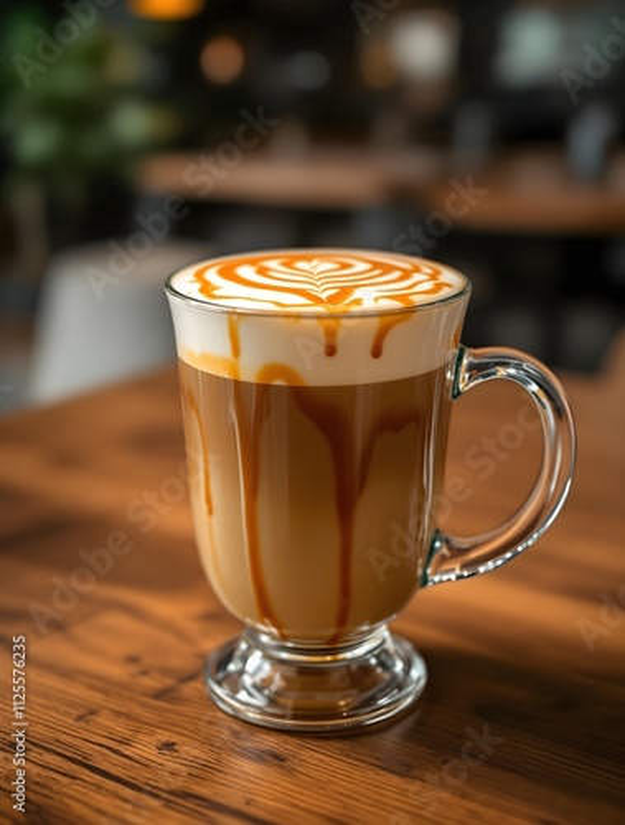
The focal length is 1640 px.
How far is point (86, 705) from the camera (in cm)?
49.2
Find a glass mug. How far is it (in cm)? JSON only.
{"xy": [335, 467], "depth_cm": 47.1}
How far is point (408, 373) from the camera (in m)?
0.47
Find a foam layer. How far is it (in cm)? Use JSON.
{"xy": [317, 315], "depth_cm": 45.0}
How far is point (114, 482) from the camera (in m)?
0.68
